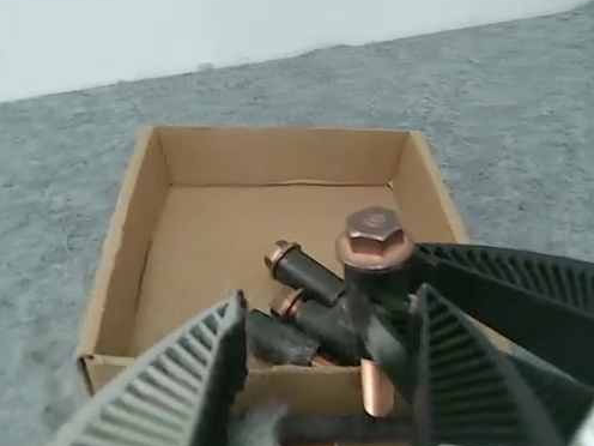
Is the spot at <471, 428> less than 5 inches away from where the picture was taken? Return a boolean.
True

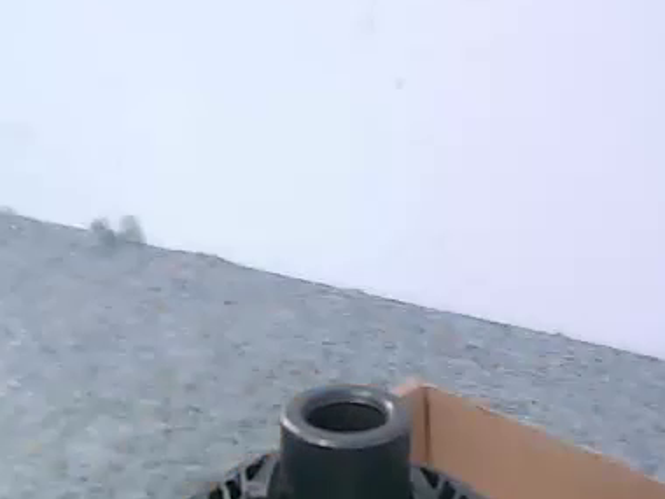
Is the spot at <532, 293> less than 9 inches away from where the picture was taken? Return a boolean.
False

